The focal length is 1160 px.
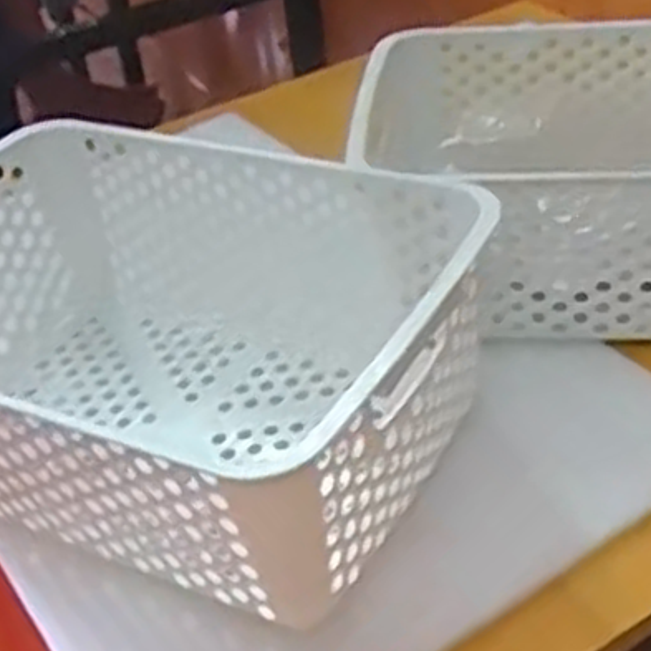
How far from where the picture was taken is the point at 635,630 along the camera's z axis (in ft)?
1.628

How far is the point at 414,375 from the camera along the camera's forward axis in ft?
1.631

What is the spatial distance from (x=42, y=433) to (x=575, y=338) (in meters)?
0.292

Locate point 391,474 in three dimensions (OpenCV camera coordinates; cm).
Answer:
(2.9, 6.4, 50.4)

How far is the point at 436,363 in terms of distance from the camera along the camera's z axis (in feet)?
1.695

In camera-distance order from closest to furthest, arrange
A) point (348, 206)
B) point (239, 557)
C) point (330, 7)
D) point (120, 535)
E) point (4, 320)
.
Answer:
1. point (239, 557)
2. point (120, 535)
3. point (348, 206)
4. point (4, 320)
5. point (330, 7)

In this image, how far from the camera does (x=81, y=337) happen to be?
2.292 feet

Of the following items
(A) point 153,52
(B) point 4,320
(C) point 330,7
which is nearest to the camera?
(B) point 4,320

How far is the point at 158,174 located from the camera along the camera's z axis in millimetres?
671

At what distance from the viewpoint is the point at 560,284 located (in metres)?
0.614

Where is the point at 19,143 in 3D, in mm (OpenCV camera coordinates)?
(-174, -104, 669)

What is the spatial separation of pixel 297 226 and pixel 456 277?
157 mm

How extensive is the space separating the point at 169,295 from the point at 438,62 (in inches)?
9.16

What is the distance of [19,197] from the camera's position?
2.220ft

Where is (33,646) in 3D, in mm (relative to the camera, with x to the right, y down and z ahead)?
(-246, 271, 1017)

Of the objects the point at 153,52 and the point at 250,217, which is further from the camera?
the point at 153,52

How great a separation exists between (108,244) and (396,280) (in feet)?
0.646

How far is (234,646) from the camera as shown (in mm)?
499

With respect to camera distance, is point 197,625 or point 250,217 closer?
point 197,625

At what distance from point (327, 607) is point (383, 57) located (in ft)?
1.170

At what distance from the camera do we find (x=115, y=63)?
1.773 meters

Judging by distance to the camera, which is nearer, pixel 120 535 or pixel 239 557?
pixel 239 557

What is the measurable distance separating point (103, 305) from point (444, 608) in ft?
1.010
